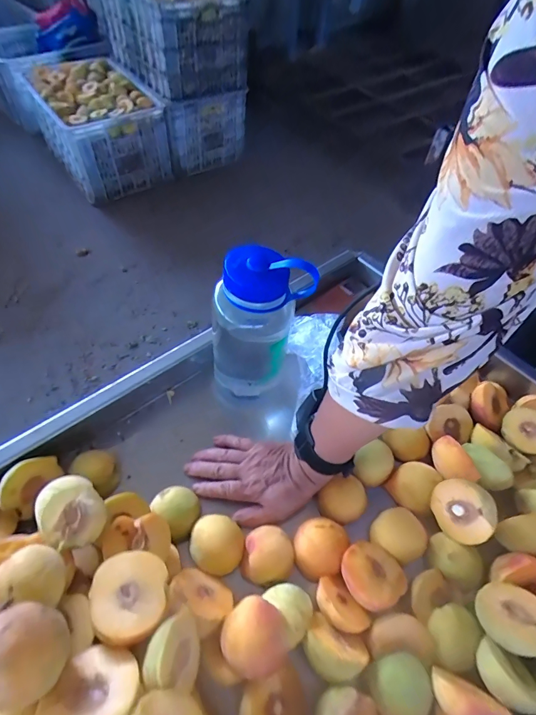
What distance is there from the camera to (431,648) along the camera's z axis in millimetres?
356

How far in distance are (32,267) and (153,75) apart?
74.3 centimetres

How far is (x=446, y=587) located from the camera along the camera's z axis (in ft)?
1.28

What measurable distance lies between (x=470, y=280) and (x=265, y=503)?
31.4 cm

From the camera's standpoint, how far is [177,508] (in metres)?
0.42

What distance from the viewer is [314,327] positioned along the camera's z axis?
54.4cm

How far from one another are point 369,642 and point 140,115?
146.9 cm

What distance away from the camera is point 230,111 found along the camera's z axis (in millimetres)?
1477

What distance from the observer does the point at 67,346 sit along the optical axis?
1.13m

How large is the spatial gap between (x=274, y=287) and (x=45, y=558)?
1.019ft

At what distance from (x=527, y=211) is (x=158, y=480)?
449mm

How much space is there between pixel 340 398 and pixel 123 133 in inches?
50.85

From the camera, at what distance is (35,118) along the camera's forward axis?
136.4 centimetres

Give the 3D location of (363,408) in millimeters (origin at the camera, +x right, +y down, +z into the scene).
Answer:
(81, 43, 329)

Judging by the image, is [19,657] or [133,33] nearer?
[19,657]

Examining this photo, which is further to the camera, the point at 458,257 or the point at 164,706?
the point at 164,706

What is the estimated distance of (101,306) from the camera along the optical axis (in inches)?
44.79

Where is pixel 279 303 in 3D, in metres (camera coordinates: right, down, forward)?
(0.012, -0.056, 0.397)

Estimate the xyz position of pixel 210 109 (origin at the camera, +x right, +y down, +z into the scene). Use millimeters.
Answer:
(-211, -905, 1408)

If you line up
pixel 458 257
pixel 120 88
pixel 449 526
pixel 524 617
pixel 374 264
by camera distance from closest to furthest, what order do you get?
pixel 458 257 → pixel 524 617 → pixel 449 526 → pixel 374 264 → pixel 120 88

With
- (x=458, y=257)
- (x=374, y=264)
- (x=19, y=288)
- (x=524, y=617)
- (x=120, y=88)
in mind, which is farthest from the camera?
(x=120, y=88)

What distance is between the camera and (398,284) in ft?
0.93

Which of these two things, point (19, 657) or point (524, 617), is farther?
point (524, 617)
